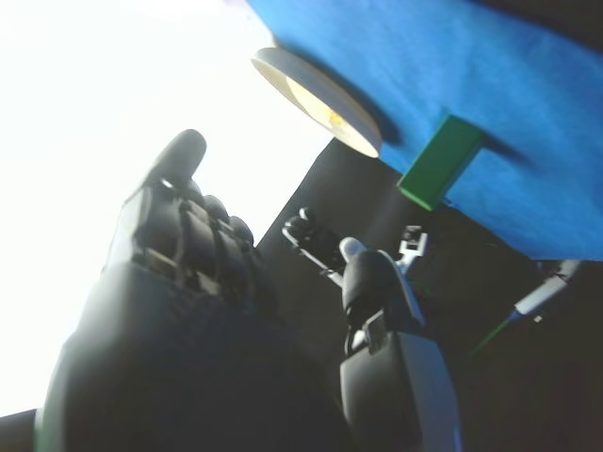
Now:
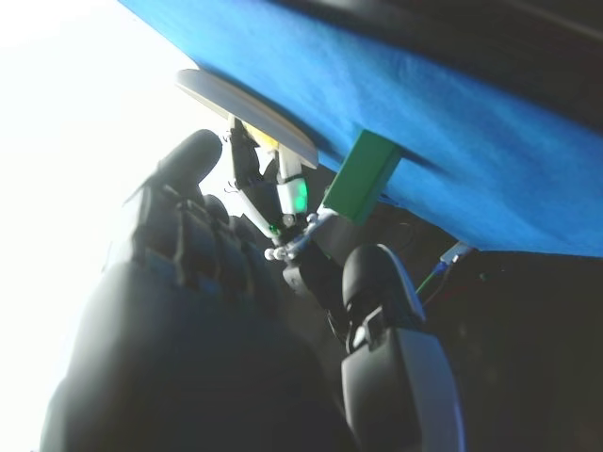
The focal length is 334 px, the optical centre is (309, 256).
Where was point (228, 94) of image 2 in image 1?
[308, 74]
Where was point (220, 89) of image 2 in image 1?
[301, 69]
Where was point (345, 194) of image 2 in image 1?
[423, 178]
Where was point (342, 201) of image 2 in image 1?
[420, 184]
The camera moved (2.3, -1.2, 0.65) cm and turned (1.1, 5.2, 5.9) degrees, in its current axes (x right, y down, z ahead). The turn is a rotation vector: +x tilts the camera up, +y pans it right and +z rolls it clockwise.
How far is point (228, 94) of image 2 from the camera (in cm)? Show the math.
In image 1: (308, 74)
Lens distortion: too large to triangulate
Depth by eye ~ 24.2 cm
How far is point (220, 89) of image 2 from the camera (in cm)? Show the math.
In image 1: (301, 69)
Lens distortion: too large to triangulate
Depth by eye ~ 24.2 cm
